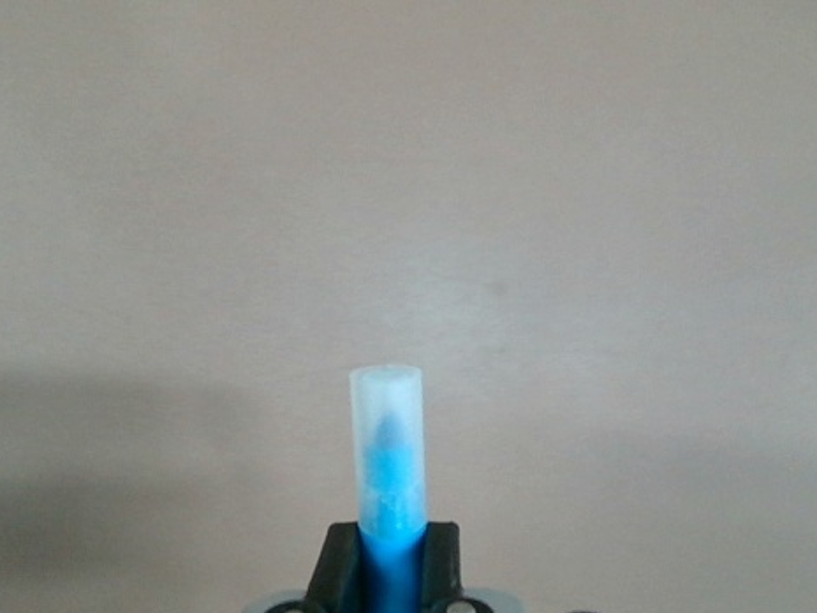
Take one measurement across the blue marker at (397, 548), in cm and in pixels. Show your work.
Physical size ≈ 1.2 cm
Endpoints: (363, 550), (420, 548)
Size in pixels = √((420 - 363)² + (550 - 548)²) = 57 px
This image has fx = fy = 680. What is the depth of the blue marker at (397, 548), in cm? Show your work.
Depth = focal length × physical size / size in pixels = 680 × 1.2 / 57 = 14.3 cm
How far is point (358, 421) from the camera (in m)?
0.148
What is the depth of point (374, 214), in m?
0.358
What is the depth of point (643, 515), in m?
0.394
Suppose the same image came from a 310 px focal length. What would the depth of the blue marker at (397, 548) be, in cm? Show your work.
Depth = focal length × physical size / size in pixels = 310 × 1.2 / 57 = 6.5 cm
